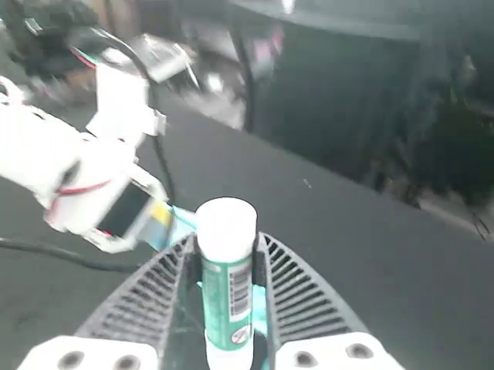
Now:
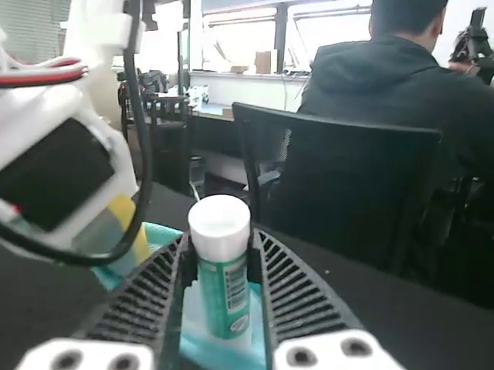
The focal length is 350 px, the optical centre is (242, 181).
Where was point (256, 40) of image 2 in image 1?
out of view
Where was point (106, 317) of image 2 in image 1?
on the gripper
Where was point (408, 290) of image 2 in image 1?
[359, 191]
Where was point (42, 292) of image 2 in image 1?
hidden
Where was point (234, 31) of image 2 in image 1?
out of view
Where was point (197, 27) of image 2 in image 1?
out of view
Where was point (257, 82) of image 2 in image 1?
out of view
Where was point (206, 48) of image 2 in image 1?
out of view
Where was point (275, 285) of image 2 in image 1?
on the gripper
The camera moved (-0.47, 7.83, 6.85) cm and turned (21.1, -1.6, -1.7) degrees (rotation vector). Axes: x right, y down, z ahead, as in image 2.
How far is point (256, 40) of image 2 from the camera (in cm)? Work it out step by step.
In image 1: out of view, so can't triangulate
Depth by eye: about 280.7 cm
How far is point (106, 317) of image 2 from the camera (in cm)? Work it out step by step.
In image 1: it moves with the camera, so can't triangulate
Depth by eye: about 8.6 cm
